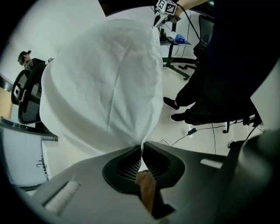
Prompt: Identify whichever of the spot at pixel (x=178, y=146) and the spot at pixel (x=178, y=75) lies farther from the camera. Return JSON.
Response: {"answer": "spot at pixel (x=178, y=75)"}

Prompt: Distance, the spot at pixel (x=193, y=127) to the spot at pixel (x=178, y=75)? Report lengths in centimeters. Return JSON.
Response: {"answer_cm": 90.2}

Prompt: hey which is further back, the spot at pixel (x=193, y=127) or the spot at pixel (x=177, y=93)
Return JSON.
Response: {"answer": "spot at pixel (x=177, y=93)"}

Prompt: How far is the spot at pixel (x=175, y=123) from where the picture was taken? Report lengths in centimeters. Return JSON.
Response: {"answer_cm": 82.3}

